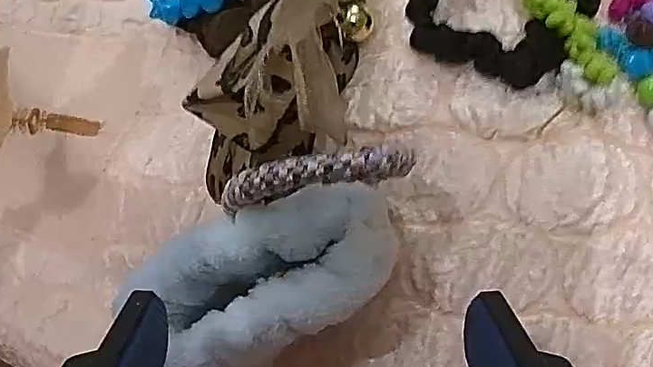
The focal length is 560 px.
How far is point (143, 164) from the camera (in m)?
0.210
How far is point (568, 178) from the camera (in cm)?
15.8
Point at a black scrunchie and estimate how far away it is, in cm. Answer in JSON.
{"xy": [540, 50], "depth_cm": 16.2}
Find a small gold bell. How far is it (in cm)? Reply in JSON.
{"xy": [355, 16], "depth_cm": 18.2}
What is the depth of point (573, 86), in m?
0.158
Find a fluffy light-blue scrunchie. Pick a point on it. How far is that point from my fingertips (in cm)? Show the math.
Where the fingertips would meet: at (312, 311), depth ~ 12.9 cm
Fluffy light-blue scrunchie: at (254, 283), depth ~ 14.3 cm
Forward = object depth - fingertip depth = 14.3 - 12.9 = 1.4 cm
Right of the fingertips ~ -1.5 cm
Down from the fingertips ~ -0.4 cm
Straight-line distance = sqrt(forward**2 + right**2 + down**2) = sqrt(1.4**2 + (-1.5)**2 + (-0.4)**2) = 2.1 cm
